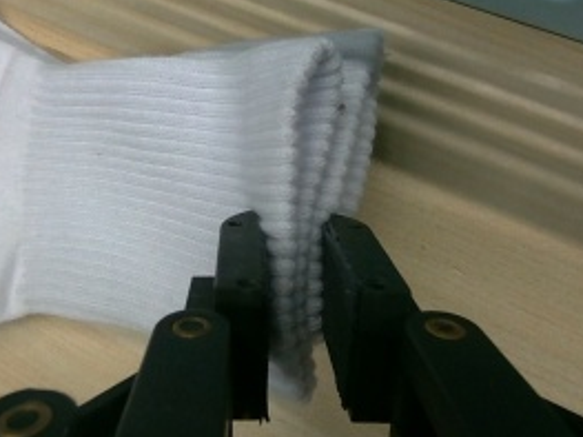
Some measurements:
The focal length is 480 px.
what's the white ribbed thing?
looks like a sock

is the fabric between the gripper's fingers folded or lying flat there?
folded over in layers

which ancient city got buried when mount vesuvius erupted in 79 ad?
pompeii was buried, along with nearby towns like herculaneum.

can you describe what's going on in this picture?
a black two-fingered gripper is reaching in from the bottom, with its fingers on either side of a white ribbed piece of fabric. the fabric is lying on a light wood-look surface with soft stripes of light and shadow across it. a bit of something grey-blue shows in the top right corner.

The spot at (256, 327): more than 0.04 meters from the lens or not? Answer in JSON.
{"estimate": true}

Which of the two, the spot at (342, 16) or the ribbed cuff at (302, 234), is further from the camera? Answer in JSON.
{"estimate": "spot at (342, 16)"}

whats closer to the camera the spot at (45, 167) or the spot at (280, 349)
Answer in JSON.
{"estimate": "spot at (280, 349)"}

